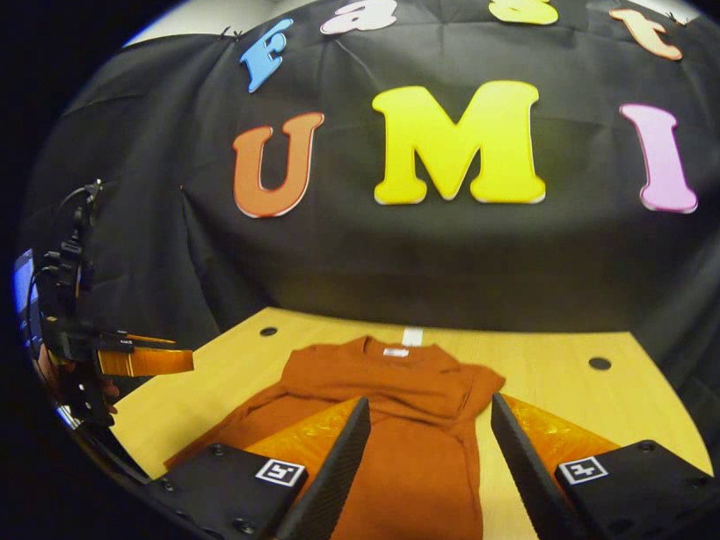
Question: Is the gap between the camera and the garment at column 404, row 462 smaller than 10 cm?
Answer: no

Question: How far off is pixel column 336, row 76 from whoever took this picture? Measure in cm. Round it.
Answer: 58 cm

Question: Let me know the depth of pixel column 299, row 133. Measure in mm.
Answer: 650 mm

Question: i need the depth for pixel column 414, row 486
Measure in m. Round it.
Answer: 0.24 m

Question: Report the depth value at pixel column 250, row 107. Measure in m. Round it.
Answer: 0.66 m

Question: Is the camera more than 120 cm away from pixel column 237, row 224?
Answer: no

